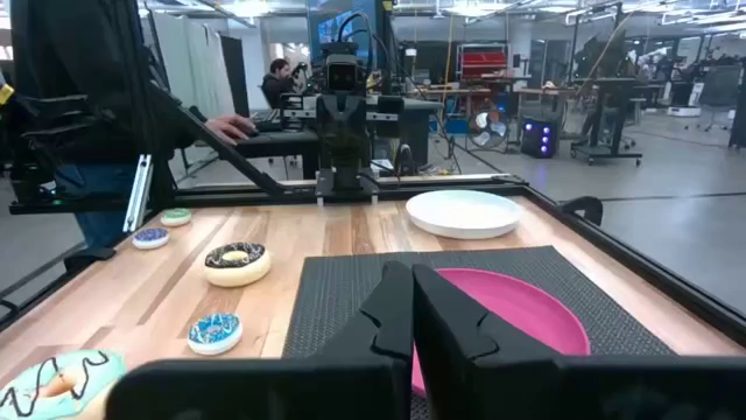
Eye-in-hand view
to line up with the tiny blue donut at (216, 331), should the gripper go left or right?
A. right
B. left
B
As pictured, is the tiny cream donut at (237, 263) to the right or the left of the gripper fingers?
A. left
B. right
A
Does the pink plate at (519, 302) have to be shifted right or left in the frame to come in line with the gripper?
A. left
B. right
A
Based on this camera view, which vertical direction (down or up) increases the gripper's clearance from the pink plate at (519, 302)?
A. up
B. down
A
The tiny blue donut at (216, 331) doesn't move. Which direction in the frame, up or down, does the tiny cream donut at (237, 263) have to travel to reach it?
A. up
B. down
B
